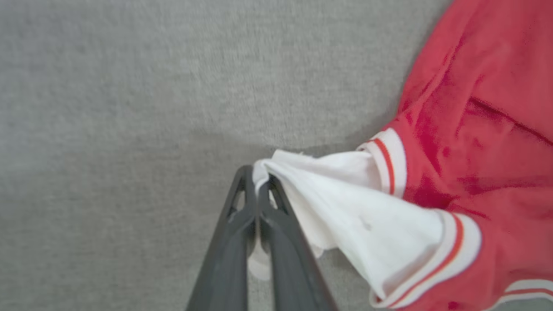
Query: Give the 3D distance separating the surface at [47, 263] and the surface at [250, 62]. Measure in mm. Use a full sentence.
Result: The distance from the surface at [47, 263] to the surface at [250, 62] is 132 millimetres.
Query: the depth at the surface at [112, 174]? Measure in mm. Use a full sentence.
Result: The distance from the camera to the surface at [112, 174] is 121 millimetres.
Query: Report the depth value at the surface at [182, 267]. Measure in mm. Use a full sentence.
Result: Along the camera's viewing axis, the surface at [182, 267] is 132 millimetres out.
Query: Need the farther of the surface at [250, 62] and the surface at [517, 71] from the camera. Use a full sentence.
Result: When the surface at [250, 62] and the surface at [517, 71] are compared by camera distance, the farther is the surface at [517, 71].
